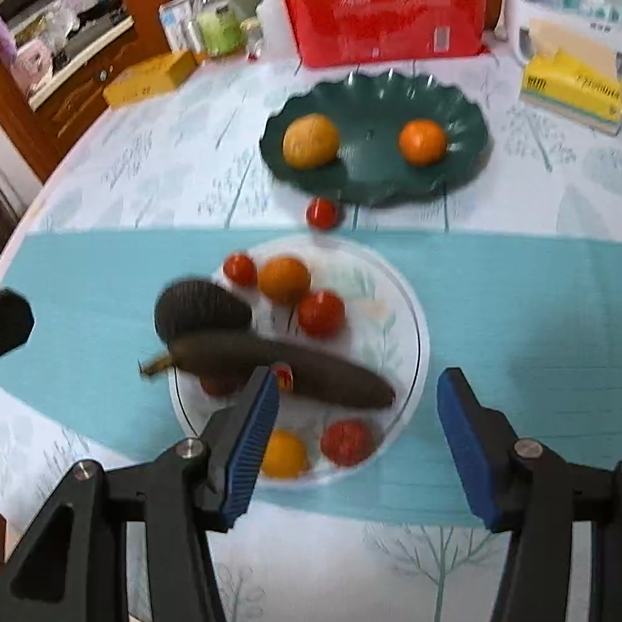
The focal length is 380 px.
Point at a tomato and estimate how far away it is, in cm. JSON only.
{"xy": [320, 311], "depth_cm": 25.7}
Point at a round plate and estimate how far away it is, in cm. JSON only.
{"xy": [368, 111], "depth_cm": 41.6}
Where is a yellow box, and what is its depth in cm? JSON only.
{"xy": [156, 75], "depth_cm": 54.3}
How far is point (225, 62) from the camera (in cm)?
60.4
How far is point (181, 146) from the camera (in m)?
0.450
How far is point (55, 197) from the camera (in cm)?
45.6
